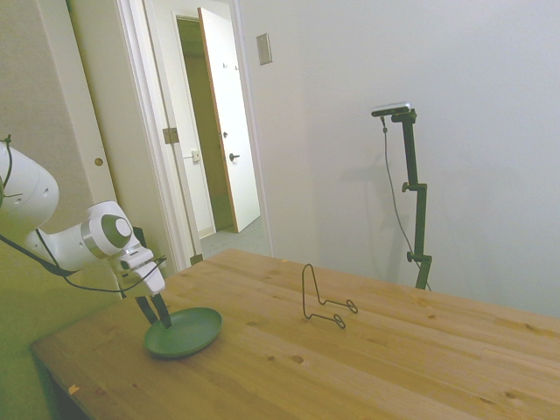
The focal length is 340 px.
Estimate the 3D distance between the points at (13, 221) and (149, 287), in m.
0.33
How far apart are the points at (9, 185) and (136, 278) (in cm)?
41.3
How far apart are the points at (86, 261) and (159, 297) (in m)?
0.19
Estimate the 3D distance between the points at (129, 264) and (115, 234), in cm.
8.5
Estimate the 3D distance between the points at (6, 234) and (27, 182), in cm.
14.1
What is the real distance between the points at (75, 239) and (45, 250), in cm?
5.8
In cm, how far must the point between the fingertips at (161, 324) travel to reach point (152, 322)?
4.0
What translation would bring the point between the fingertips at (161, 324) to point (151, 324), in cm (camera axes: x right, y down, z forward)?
-3.4, 0.7, 2.2
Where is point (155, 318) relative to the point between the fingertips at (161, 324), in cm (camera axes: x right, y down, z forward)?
-2.7, -0.6, 3.1
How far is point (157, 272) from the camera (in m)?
0.83
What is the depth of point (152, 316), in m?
0.94
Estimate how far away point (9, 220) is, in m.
0.55
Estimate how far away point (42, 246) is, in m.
0.69
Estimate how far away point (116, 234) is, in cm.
76.6
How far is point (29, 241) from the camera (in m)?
0.65
